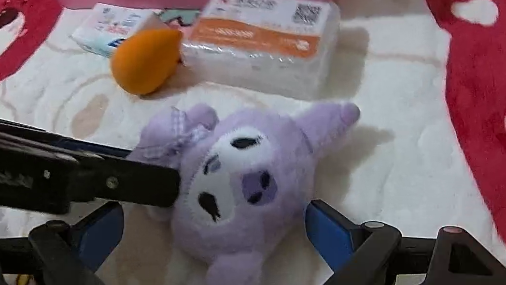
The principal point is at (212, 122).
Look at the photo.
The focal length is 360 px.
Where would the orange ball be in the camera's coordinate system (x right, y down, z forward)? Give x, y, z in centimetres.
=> -4.4, -4.0, 22.4
